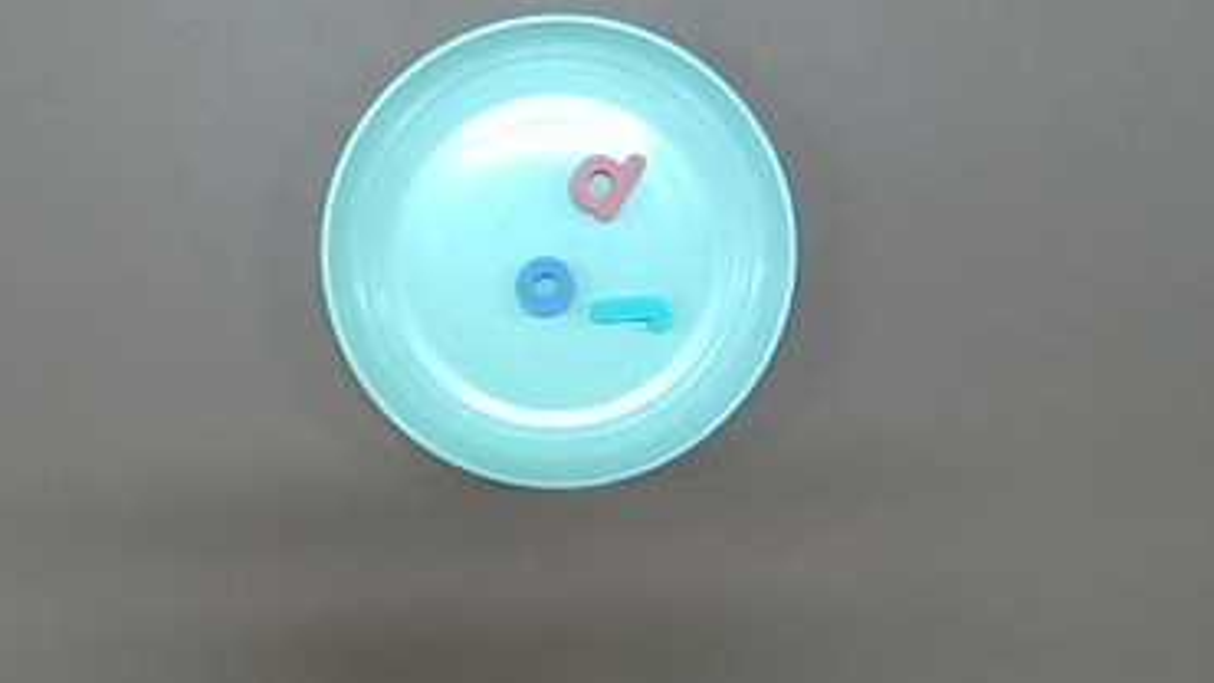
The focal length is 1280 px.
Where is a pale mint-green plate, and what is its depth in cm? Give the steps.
Location: (552, 343)
Opposite edges: (323, 252), (795, 252)
Apparent size = 795 - 323 = 472 px
Real size ≈ 19.7 cm
Distance = focal length × real size / apparent size = 1280 × 19.7 / 472 = 53.4 cm
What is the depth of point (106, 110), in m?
0.554
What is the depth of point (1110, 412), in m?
0.557
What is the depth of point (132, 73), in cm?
55.2
